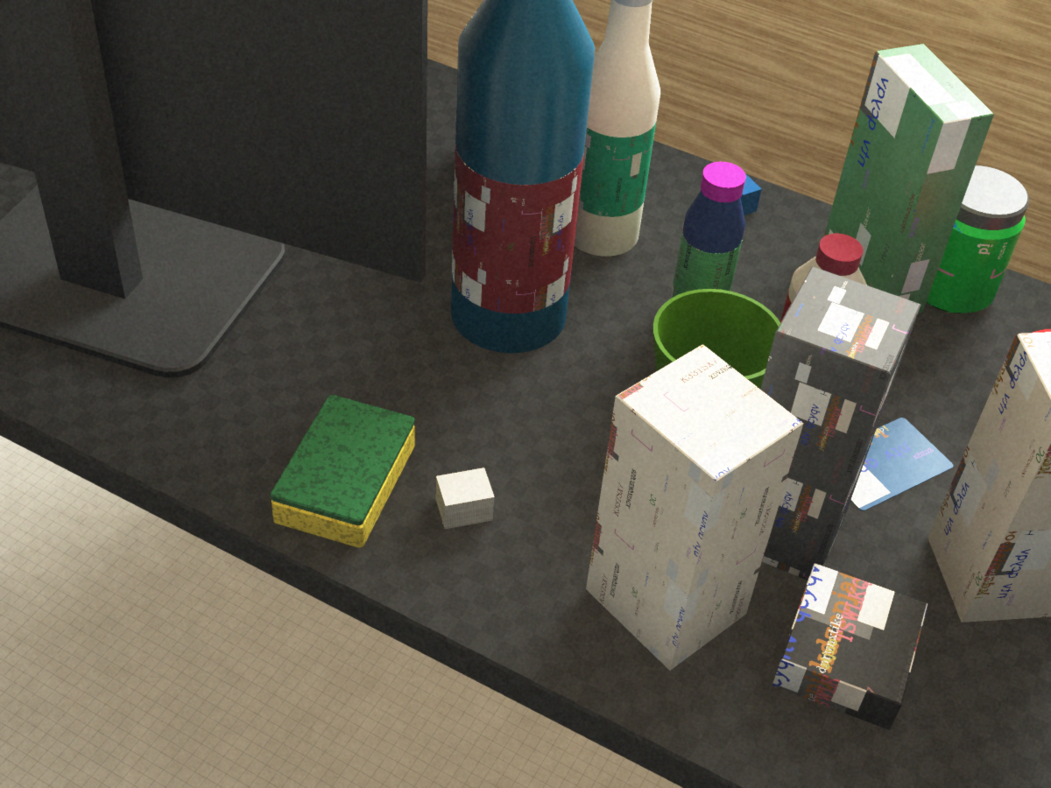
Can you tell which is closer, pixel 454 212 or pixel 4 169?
pixel 454 212

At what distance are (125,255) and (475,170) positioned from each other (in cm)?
27.7

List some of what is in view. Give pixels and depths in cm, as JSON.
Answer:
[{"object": "box", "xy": [851, 646], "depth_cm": 81.4}]

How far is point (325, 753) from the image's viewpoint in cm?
168.1

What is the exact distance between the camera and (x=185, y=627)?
179.6 centimetres

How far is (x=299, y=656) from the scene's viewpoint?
177.6 cm

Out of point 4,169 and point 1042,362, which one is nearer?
point 1042,362

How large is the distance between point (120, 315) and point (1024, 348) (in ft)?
2.047

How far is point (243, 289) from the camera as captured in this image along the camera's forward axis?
1030mm

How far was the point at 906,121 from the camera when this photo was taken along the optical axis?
0.969 m

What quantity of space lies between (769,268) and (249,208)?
41.8 cm

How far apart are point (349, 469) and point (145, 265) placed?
0.276 m

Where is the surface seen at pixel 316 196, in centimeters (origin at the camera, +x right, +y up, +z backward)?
(-14.0, 13.2, -91.4)

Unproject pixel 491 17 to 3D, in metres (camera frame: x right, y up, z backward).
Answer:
(-0.021, 0.232, -0.844)

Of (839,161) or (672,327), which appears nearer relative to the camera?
(672,327)

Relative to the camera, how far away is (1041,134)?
135.4 centimetres

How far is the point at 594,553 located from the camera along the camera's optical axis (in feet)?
2.747

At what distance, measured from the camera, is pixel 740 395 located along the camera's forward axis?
745mm
